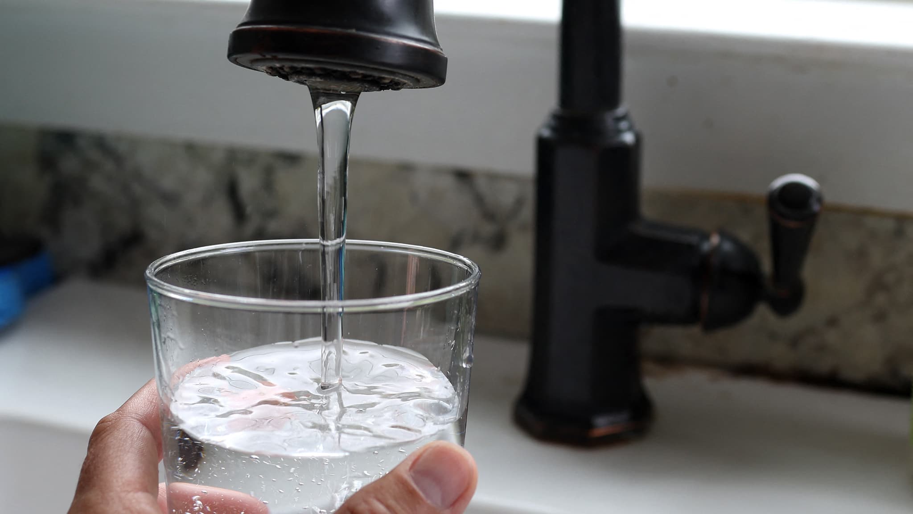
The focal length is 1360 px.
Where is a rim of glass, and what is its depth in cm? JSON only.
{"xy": [310, 304], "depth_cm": 35.0}
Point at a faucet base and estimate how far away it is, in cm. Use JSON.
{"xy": [587, 425], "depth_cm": 55.7}
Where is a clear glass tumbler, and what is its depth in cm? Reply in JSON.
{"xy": [275, 369], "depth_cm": 38.4}
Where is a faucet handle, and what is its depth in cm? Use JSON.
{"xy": [791, 238], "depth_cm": 52.7}
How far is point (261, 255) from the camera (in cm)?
41.9
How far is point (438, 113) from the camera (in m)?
0.642
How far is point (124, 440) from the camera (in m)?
0.425
